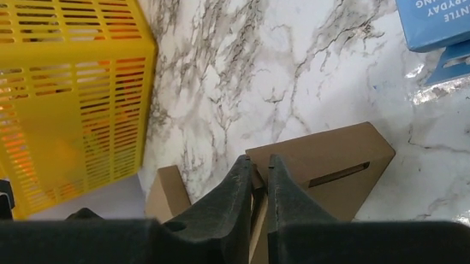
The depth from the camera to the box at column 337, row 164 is seventeen centimetres.
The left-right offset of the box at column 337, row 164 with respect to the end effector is four centimetres to the right.
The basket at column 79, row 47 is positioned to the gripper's left.
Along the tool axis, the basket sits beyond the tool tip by twenty-six centimetres.
